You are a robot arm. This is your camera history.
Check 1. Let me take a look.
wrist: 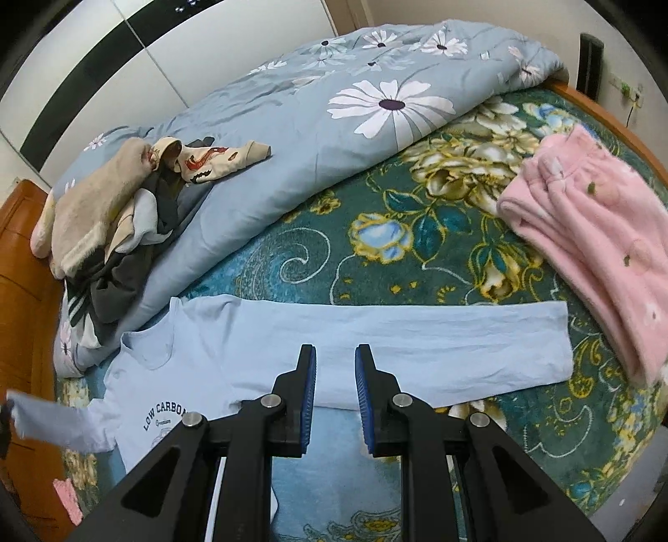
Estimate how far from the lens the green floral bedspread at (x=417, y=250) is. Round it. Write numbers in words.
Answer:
twenty-seven centimetres
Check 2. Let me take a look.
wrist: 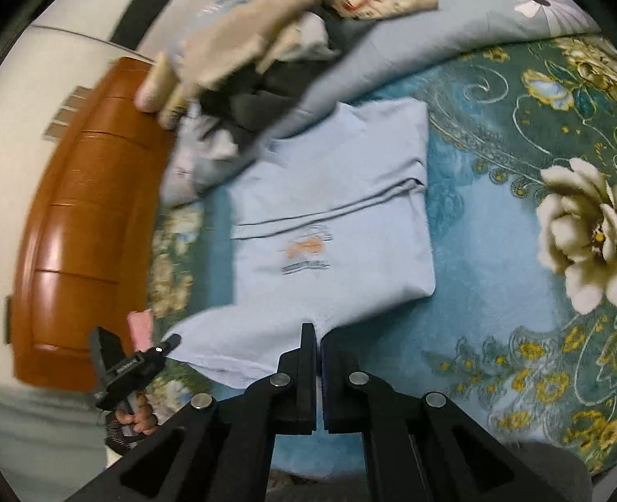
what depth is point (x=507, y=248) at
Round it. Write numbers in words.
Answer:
eighteen centimetres
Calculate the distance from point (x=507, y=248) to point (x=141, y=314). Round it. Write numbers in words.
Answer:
ninety-eight centimetres
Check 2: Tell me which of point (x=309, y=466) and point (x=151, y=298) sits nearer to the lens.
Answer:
point (x=309, y=466)
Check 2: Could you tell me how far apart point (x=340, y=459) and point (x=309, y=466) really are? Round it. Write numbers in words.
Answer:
six centimetres
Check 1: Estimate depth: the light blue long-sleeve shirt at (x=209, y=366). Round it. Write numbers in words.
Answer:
twenty-eight centimetres
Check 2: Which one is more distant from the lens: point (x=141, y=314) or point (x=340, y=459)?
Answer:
point (x=141, y=314)
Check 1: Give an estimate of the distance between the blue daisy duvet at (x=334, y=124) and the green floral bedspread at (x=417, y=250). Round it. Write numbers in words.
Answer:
twenty-four centimetres
